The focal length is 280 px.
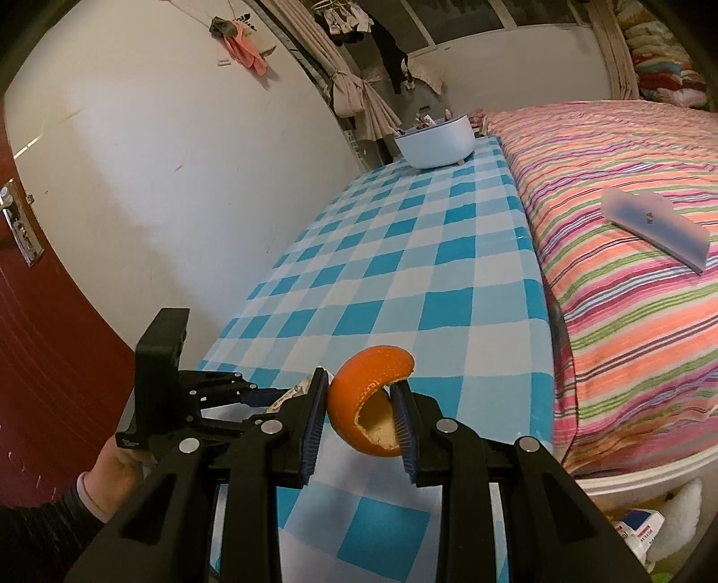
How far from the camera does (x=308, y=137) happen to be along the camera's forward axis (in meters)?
1.158

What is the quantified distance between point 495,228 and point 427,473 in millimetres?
361

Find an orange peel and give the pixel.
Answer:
[372,399]

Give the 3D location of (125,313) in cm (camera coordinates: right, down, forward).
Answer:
(-56.5, 2.0, 49.3)

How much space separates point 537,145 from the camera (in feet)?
1.619

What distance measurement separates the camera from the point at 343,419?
3.74 inches

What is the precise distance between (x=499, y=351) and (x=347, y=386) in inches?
6.50

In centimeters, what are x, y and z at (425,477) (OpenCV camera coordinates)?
(1.8, 4.6, 6.2)

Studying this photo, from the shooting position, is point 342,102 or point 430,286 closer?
point 430,286

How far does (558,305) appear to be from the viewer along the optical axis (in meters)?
0.246

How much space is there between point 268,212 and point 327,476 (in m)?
0.928

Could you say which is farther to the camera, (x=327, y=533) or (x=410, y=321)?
(x=410, y=321)

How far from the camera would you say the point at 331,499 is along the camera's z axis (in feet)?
0.584

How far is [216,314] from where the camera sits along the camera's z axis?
722 mm

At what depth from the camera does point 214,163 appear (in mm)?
733

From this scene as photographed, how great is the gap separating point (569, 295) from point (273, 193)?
3.265 ft

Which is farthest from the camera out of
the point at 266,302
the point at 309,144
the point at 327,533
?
the point at 309,144

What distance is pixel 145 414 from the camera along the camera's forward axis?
0.461 feet
